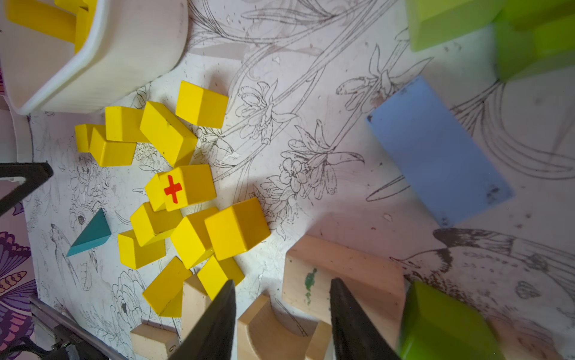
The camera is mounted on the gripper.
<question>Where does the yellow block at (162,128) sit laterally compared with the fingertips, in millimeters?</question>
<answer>108 millimeters to the left.</answer>
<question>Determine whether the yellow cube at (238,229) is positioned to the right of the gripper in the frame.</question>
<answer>No.</answer>
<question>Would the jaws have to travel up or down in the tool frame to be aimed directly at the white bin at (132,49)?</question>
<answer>Up.</answer>
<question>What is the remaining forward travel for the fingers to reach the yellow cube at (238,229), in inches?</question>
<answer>1.6 inches.</answer>
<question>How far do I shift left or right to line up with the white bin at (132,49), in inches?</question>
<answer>4.3 inches to the left.</answer>
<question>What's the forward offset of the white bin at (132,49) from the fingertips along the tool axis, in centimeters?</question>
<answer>10.6 centimeters.</answer>
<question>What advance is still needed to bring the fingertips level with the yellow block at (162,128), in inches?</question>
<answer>4.6 inches.</answer>
